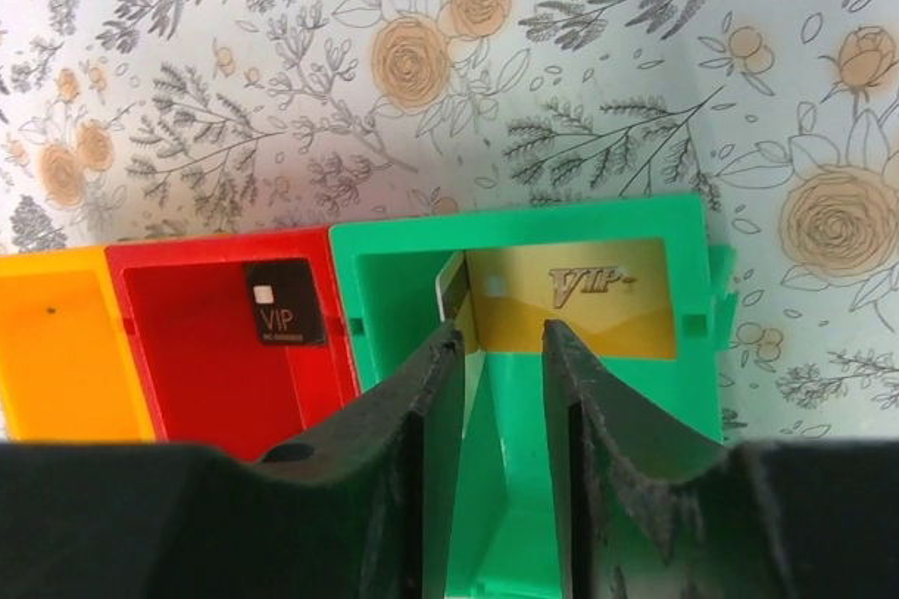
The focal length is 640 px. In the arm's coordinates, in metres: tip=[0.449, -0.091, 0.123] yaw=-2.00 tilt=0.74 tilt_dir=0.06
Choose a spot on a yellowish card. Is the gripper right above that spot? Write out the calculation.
Yellowish card: at (593, 283)
Where the gripper would land: (606, 249)
Offset right in the picture: about -0.005 m
Offset up in the picture: about -0.014 m
Picture right, in the arm's axes = (cos(yaw), sin(yaw)) = (cos(-2.00), sin(-2.00)) = (-0.416, -0.909)
Picture up, in the arm's axes = (-sin(yaw), cos(yaw)) = (0.909, -0.416)
Move = offset right * picture right + offset up * picture up = -0.005 * (-0.416, -0.909) + (-0.014) * (0.909, -0.416) = (-0.011, 0.010) m
Target = tip + move = (0.449, -0.091) + (-0.011, 0.010) = (0.438, -0.081) m
Distance to move = sqrt((-0.011)^2 + 0.010^2) = 0.015 m
Lined up (within 0.02 m)? 0.015 < 0.02, so yes
